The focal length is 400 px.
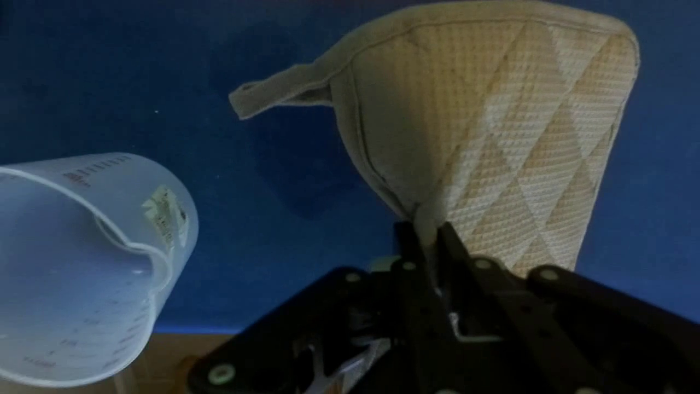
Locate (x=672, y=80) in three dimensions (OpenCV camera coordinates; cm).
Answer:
(24.2, -9.0, 30.4)

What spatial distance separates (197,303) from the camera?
378 millimetres

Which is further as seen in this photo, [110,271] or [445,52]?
[110,271]

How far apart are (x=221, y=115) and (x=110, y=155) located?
3.33 inches

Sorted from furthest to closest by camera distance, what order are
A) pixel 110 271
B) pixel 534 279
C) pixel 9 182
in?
pixel 110 271 > pixel 9 182 > pixel 534 279

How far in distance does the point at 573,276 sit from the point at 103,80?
0.332 meters

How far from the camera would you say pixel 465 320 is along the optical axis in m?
0.129

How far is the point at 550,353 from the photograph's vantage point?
81 millimetres

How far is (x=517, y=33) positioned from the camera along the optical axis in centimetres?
16.4

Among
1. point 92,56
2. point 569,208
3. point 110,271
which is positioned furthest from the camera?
point 110,271

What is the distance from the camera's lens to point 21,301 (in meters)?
0.272

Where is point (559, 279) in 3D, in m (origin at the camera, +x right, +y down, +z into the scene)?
(0.061, 0.023, 0.117)

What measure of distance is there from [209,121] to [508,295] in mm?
277

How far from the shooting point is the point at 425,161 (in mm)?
159

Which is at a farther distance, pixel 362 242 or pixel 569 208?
pixel 362 242

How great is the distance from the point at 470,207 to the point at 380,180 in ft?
0.139

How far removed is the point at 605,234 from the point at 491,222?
231 mm

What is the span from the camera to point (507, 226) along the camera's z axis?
190mm

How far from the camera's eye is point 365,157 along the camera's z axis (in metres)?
0.163

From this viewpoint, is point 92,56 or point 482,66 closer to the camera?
point 482,66

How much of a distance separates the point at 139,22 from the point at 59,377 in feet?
0.792

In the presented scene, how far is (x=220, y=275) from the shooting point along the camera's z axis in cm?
36.7

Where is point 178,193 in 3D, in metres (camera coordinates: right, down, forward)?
(-0.133, -0.005, 0.306)
